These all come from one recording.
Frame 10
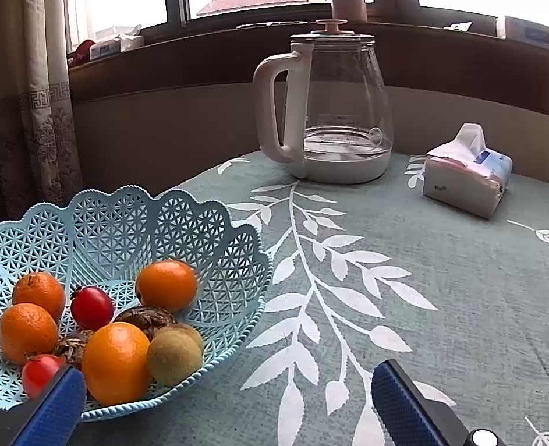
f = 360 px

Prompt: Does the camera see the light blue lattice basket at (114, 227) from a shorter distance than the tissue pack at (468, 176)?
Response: Yes.

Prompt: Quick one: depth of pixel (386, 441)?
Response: 0.149 m.

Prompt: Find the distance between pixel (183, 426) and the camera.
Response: 0.157 m.

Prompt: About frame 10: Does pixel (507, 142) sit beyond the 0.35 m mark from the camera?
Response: Yes.

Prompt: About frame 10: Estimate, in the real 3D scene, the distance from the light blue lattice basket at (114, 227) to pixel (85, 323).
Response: 0.105 m.

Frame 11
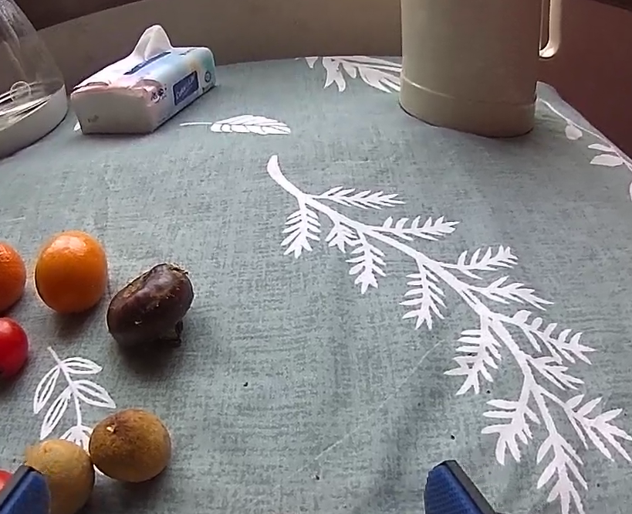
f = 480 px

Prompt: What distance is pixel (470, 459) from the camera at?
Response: 0.150 m.

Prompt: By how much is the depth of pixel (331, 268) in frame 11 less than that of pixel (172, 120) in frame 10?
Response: 0.557 m.

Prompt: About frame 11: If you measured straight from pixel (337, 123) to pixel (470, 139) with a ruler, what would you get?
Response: 0.105 m.

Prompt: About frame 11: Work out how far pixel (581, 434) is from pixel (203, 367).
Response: 0.157 m.

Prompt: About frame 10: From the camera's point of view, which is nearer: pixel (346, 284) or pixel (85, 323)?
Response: Pixel (85, 323).

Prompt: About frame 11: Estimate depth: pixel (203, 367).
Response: 0.188 m.

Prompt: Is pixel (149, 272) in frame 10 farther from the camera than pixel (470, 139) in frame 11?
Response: No.

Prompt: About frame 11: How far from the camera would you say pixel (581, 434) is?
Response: 0.155 m.

